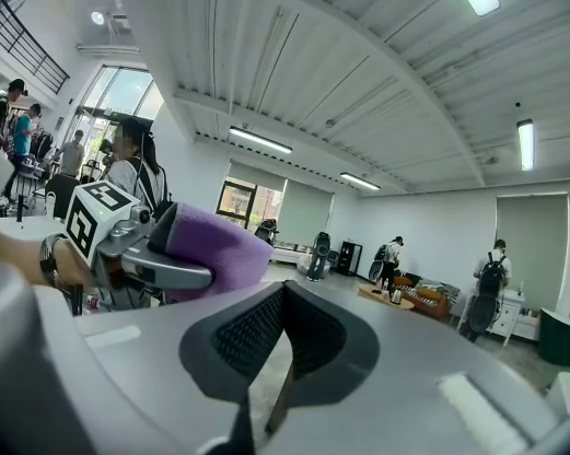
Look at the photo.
Could you estimate how far the point at <269, 214> is from the camera?
500cm
Depth reading at the cloth seen at <214, 251>?
16cm
Depth of the point at <219, 127> from the viewer?
317cm
